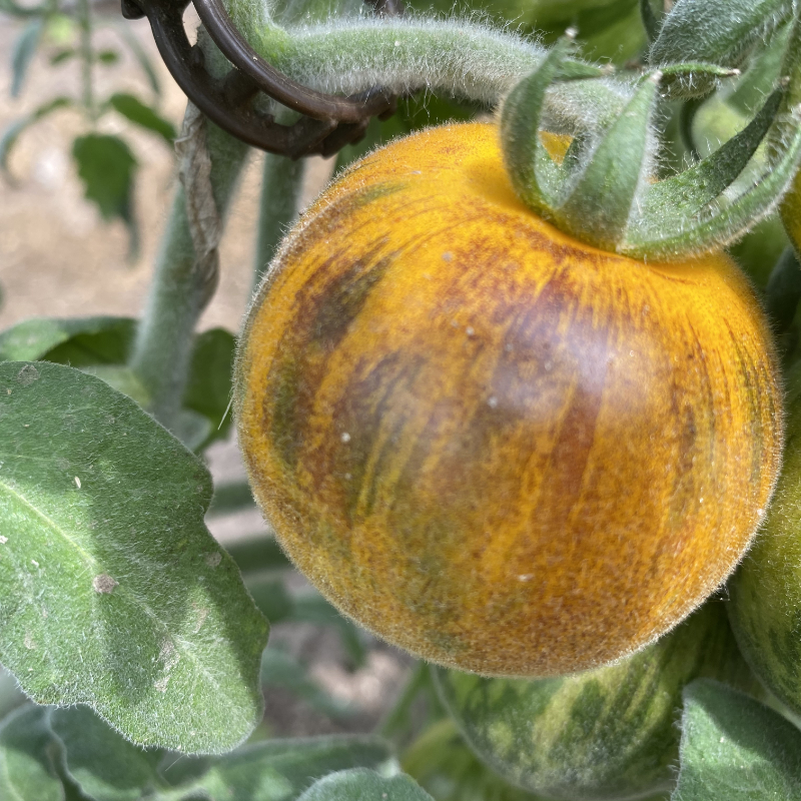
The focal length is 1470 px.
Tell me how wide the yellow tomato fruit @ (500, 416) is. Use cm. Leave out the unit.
5.3
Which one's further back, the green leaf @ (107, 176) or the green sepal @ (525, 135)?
green leaf
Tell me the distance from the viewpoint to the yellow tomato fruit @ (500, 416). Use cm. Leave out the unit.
13.7
